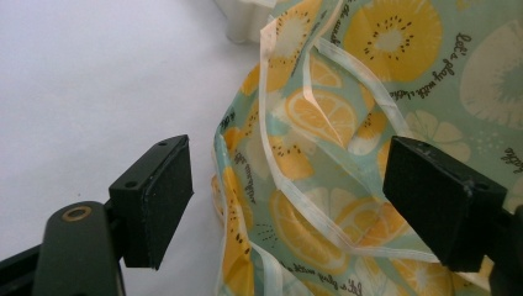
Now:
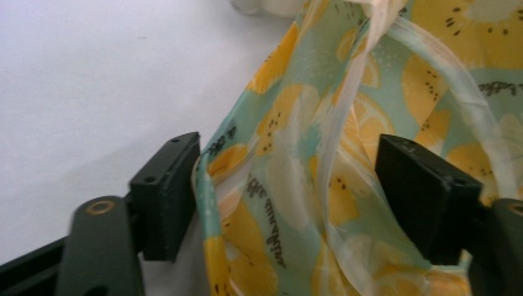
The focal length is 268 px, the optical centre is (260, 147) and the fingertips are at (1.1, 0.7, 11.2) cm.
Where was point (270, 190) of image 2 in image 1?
[249, 158]
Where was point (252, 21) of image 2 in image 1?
[240, 48]
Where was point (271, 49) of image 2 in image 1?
[254, 68]
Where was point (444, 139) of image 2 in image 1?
[381, 133]
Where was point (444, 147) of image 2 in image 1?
[381, 139]
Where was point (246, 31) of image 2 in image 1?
[235, 56]
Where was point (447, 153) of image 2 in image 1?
[383, 143]
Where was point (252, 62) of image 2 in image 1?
[239, 77]
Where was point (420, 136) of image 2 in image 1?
[362, 130]
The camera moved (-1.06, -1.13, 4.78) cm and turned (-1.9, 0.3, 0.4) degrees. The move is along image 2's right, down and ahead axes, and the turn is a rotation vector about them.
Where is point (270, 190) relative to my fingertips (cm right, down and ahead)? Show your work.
Match in image 1: (249, 158)
Lens distortion: small
Without the rotation = (249, 158) rotated by (1.9, -0.3, -0.4) degrees = (248, 149)
Parallax in y = 149 - 190 = -41 px
Pixels from centre = 149 - 147 = 2 px
Depth = (focal length × move down - pixels from centre × move ahead) / parallax = (268 × (-1.13) - 2 × 4.78) / (-41) = (-302.84 - 9.56) / (-41) = -312.4 / (-41) = 7.6 cm
Right of the camera = (x - centre x) × depth / focal length = (270 - 260) × 7.6 / 268 = 0.3 cm
Down from the camera = (y - centre y) × depth / focal length = (190 - 147) × 7.6 / 268 = 1.2 cm
From the fingertips = (right, down, depth) - fingertips = (0.3, 1.2, 7.6) - (1.1, 0.7, 11.2) = (-0.8, 0.5, -3.6) cm
Would closing now pinch that exact spot? maybe
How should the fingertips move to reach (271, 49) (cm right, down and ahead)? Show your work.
Match in image 1: (254, 68)
Lens distortion: small
Without the rotation = (254, 68) rotated by (1.9, -0.3, -0.4) degrees = (252, 58)
Parallax in x = 252 - 271 = -19 px
Pixels from centre = 252 - 260 = -8 px
Depth = (focal length × move right - pixels from centre × move ahead) / parallax = (268 × (-1.06) - (-8) × 4.78) / (-19) = (-284.08 - (-38.24)) / (-19) = -245.84 / (-19) = 12.9 cm
Right of the camera = (x - centre x) × depth / focal length = (271 - 260) × 12.9 / 268 = 0.5 cm
Down from the camera = (y - centre y) × depth / focal length = (49 - 147) × 12.9 / 268 = -4.7 cm
From the fingertips = (right, down, depth) - fingertips = (0.5, -4.7, 12.9) - (1.1, 0.7, 11.2) = (-0.6, -5.4, 1.7) cm
Would closing now pinch that exact spot? no
